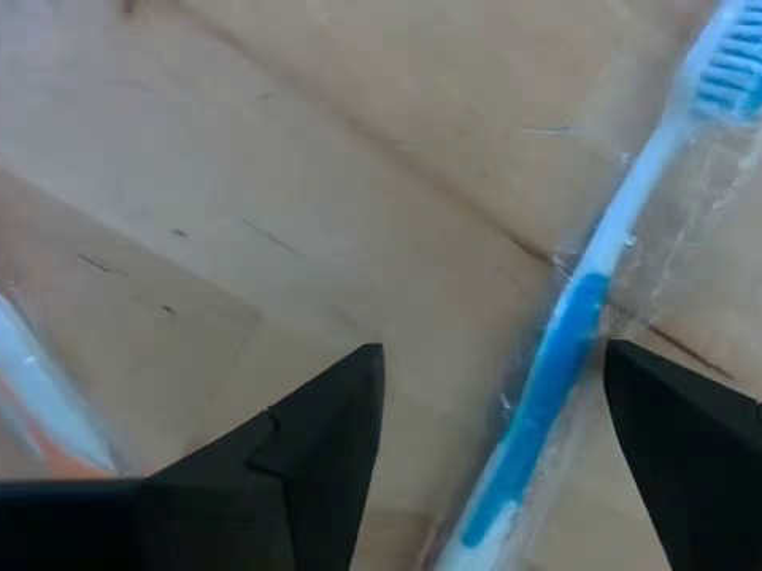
Which is the closer one to the gripper tips, the orange wrapped brush at pixel (15, 381) or the blue wrapped toothbrush at pixel (586, 310)? Reply in plain English.
The blue wrapped toothbrush is the nearer one.
